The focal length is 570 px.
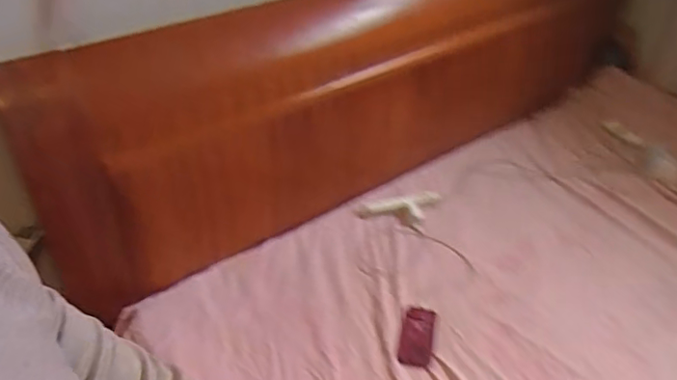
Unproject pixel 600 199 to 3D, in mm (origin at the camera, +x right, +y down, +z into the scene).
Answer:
(729, 26, 1575)

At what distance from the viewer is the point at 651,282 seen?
1.376m

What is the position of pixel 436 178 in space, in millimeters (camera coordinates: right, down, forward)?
(280, -32, 1620)

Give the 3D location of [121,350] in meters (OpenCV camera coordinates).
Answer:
(-0.194, 0.143, 0.505)

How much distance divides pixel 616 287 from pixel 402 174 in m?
0.624

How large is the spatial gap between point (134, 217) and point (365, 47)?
2.135 ft

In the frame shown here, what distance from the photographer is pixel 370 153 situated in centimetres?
155.2

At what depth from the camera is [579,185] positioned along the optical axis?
1.597 meters

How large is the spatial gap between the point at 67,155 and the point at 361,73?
62.8cm

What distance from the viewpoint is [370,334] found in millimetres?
1259

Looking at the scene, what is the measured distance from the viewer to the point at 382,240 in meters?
1.441

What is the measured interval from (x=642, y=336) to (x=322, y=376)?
0.709 m

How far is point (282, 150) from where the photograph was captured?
1.361 m

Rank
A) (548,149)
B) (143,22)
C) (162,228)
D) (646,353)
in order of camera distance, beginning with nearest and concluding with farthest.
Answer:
(143,22) → (162,228) → (646,353) → (548,149)

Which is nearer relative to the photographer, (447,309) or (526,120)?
(447,309)

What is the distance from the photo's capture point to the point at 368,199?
154.6 cm

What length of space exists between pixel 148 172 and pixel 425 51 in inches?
27.59

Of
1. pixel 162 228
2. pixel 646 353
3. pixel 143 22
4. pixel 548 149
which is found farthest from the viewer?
pixel 548 149

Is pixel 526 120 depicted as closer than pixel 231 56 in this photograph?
No

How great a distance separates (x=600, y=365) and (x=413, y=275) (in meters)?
0.439

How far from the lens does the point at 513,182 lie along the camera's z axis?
1.609 meters

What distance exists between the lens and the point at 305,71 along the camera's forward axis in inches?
47.62
